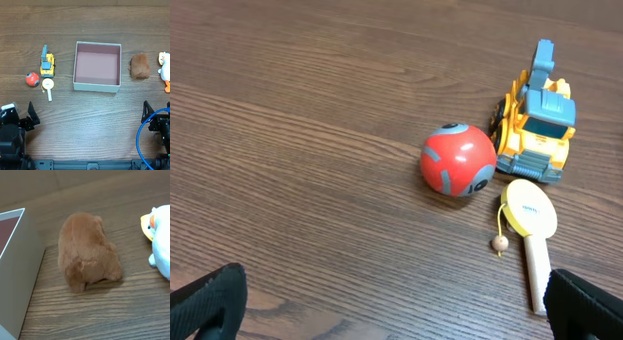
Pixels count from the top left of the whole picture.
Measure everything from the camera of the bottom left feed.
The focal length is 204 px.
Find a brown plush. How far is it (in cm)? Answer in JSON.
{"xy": [86, 253], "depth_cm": 25.7}
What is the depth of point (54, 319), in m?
0.280
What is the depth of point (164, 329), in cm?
22.9
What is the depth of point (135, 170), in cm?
53.8
